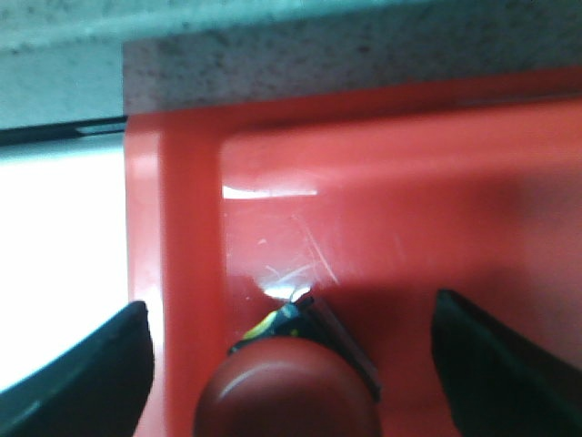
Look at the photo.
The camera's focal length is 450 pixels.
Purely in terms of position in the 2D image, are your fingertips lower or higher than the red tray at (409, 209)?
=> In the 2D image, the fingertips appear lower than the red tray at (409, 209).
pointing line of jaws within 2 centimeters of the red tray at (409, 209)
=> No.
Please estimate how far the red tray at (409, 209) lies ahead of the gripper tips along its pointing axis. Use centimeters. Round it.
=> About 5 centimeters along the axis.
